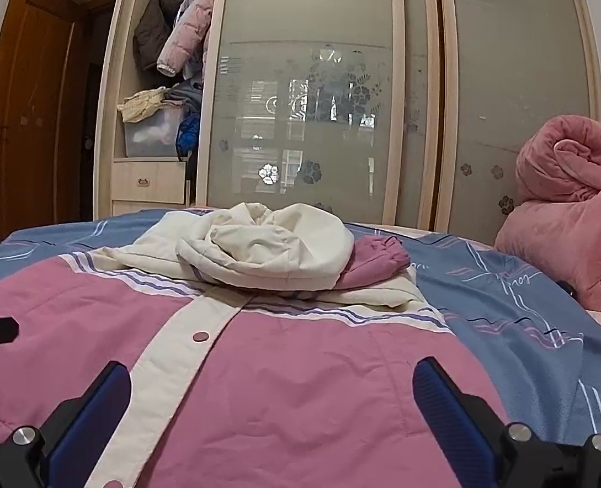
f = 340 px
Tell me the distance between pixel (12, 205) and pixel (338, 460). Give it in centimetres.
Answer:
Around 227.4 centimetres
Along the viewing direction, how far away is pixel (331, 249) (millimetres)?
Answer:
Around 455 millimetres
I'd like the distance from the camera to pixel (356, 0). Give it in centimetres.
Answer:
Around 114.3 centimetres
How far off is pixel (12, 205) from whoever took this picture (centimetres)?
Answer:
Around 152.9 centimetres
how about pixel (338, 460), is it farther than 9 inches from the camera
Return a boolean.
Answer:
False
